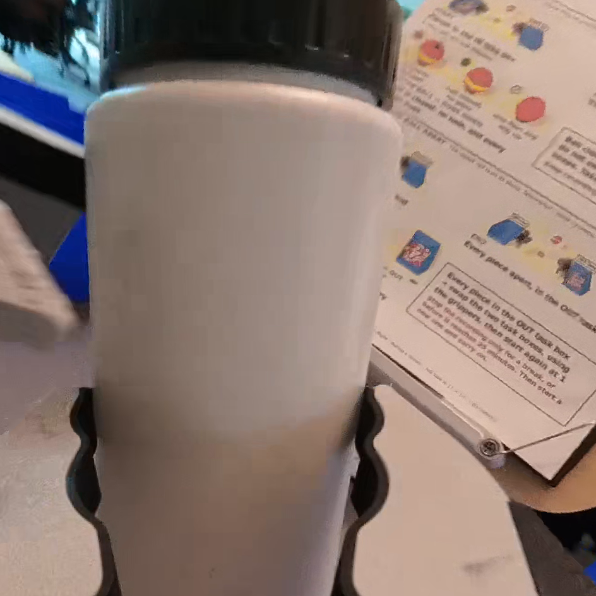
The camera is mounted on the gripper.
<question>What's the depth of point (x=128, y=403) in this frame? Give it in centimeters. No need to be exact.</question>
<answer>about 11 cm</answer>
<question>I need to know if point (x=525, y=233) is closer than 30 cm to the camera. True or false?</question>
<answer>false</answer>
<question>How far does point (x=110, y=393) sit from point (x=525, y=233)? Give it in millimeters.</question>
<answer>about 349 mm</answer>
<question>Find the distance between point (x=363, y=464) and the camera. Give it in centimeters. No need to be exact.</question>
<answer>about 10 cm</answer>
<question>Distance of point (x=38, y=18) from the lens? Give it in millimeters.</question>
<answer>about 3310 mm</answer>
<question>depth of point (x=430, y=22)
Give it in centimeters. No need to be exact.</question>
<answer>about 46 cm</answer>
